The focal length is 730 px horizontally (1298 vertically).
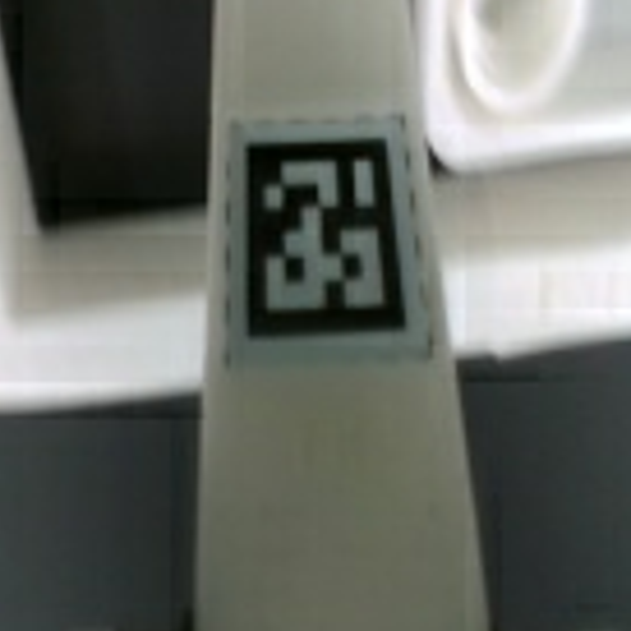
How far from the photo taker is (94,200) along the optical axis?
9.82 inches

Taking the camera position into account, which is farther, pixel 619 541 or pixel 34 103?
pixel 619 541

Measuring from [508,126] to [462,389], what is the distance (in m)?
0.08

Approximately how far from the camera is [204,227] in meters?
0.25

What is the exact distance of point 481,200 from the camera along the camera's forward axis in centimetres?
23.6

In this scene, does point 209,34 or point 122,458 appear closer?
point 209,34

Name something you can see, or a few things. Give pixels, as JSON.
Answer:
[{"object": "leg", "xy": [333, 393]}]

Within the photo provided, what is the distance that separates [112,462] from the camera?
294 millimetres

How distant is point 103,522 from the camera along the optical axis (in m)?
0.30

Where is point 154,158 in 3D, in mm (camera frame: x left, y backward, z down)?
(55, -244, -30)

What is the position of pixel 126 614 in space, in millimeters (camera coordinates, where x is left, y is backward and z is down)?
(85, -325, 76)

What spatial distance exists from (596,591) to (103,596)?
215mm

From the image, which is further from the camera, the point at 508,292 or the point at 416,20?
the point at 508,292

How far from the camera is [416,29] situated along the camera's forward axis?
20.1 centimetres

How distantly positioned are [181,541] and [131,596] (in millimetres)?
31

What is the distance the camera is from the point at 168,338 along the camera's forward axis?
0.23 m

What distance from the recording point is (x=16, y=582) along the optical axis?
31.7 cm

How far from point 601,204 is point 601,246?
0.01 metres
